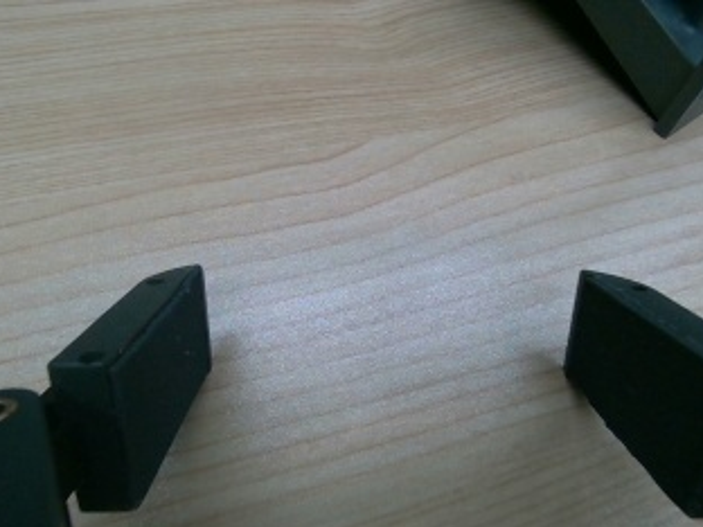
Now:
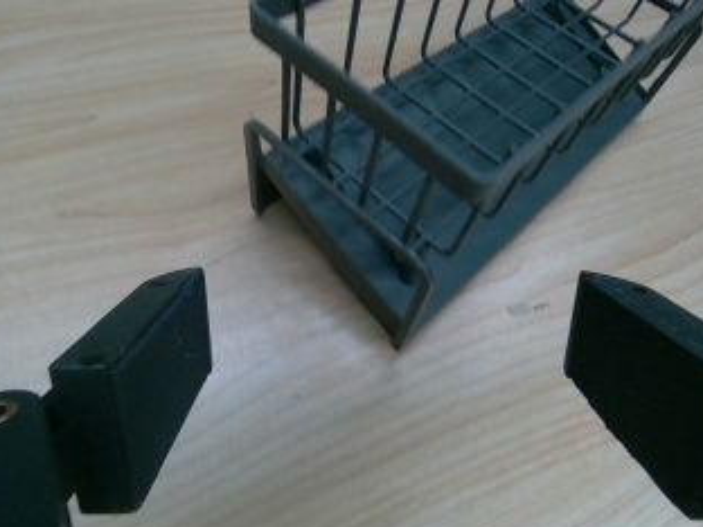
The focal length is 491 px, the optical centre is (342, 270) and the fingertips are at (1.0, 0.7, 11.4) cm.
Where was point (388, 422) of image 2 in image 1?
[659, 221]
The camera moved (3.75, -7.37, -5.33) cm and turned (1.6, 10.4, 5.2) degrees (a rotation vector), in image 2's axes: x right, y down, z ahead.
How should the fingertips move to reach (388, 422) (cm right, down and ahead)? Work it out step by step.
Same point in image 1: (659, 221)
Lens distortion: small
Without the rotation = (659, 221) rotated by (-1.6, -10.4, -5.2) degrees = (540, 217)
Shift in y = 217 - 422 = -205 px
Pixels from centre = 217 - 270 = -53 px
Depth = (focal length * move down - pixels from centre * move ahead) / shift = (491 * (-7.37) - (-53) * (-5.33)) / (-205) = (-3618.67 - 282.49) / (-205) = -3901.16 / (-205) = 19.0 cm
Right of the camera = (x - centre x) * depth / focal length = (388 - 342) * 19.0 / 491 = 1.8 cm
Down from the camera = (y - centre y) * depth / focal length = (422 - 270) * 19.0 / 491 = 5.9 cm
From the fingertips = (right, down, depth) - fingertips = (1.8, 5.9, 19.0) - (1.0, 0.7, 11.4) = (0.8, 5.2, 7.6) cm
Between the fingers? no
